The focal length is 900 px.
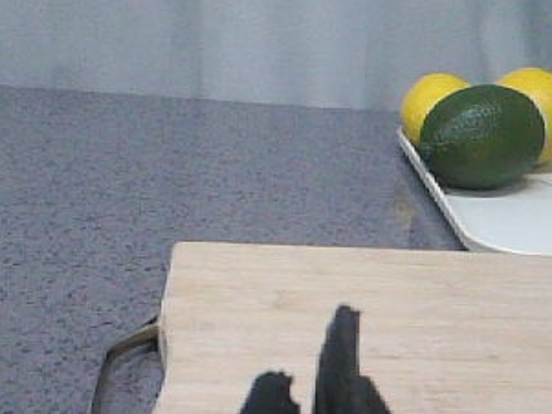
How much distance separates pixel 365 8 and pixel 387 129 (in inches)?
4.34

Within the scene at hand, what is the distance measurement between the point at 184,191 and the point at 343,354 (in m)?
0.430

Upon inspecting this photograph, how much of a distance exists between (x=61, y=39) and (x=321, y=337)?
49.4cm

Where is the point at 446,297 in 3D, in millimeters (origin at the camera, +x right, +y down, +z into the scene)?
(73, 39, 380)

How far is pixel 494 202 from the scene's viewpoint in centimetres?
55.6

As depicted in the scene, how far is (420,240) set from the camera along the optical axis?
0.486 metres

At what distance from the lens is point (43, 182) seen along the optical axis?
0.546 meters

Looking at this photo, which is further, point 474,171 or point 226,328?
point 474,171

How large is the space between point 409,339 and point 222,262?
100 millimetres

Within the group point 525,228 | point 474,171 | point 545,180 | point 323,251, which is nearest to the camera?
point 323,251

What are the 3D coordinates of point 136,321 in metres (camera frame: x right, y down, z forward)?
(-0.058, 0.048, 0.376)

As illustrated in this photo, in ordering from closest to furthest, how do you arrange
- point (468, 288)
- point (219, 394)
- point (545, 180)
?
point (219, 394) → point (468, 288) → point (545, 180)

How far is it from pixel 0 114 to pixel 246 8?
0.215 meters

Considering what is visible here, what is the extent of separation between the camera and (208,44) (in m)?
0.763

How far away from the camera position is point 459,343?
34.0 cm

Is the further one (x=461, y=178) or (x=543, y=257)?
(x=461, y=178)

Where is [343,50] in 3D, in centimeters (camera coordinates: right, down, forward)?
(5.8, -13.4, 77.2)

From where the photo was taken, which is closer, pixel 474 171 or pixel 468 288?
pixel 468 288

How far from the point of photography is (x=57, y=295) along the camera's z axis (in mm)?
397

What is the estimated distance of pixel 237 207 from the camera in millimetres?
522

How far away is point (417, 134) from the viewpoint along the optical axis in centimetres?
61.2

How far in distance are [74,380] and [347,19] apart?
505 mm

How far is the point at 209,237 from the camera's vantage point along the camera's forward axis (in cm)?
47.5
